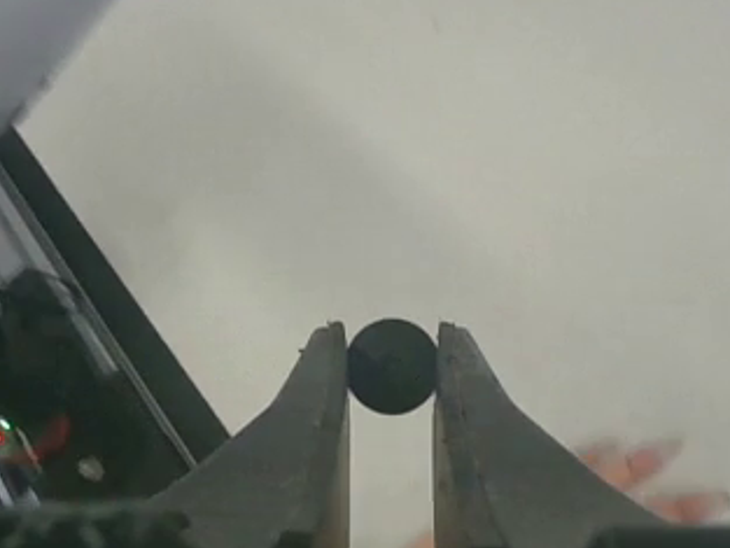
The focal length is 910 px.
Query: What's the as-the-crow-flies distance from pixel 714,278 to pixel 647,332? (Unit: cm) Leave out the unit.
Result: 4.1
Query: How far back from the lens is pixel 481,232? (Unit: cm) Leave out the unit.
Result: 50.3
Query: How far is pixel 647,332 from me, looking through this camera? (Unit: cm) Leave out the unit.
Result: 43.8
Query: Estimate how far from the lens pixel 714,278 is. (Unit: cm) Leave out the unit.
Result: 42.9
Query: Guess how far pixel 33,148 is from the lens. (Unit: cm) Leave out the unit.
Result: 74.9
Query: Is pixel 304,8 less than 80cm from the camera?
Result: Yes
